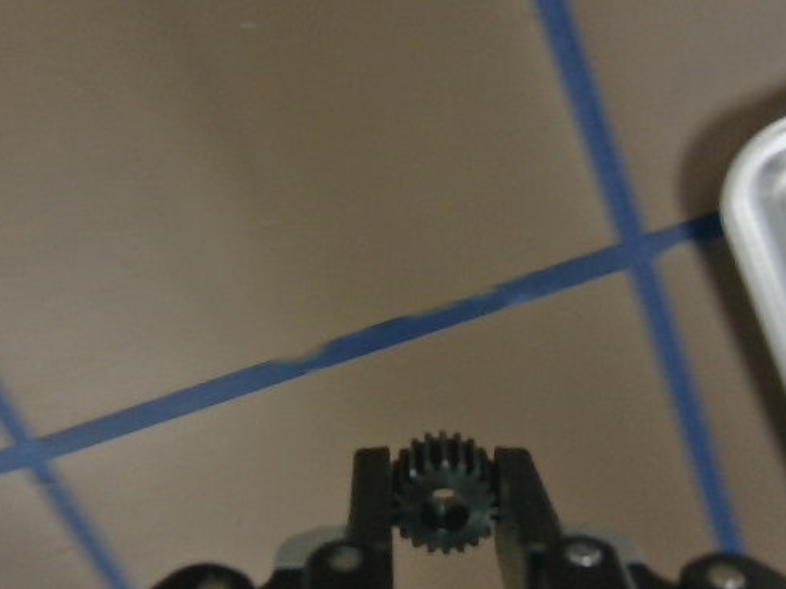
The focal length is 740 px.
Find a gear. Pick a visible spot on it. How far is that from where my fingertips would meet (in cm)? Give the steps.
Where the fingertips would meet: at (443, 500), depth ~ 16.0 cm
Gear: at (445, 500), depth ~ 14.1 cm
Forward = object depth - fingertip depth = 14.1 - 16.0 = -1.9 cm
Right of the fingertips ~ -0.1 cm
Down from the fingertips ~ -0.7 cm
Straight-line distance = sqrt(forward**2 + right**2 + down**2) = sqrt((-1.9)**2 + (-0.1)**2 + (-0.7)**2) = 2.0 cm
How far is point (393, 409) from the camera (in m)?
0.273
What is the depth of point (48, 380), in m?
0.270
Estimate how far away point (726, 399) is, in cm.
27.2
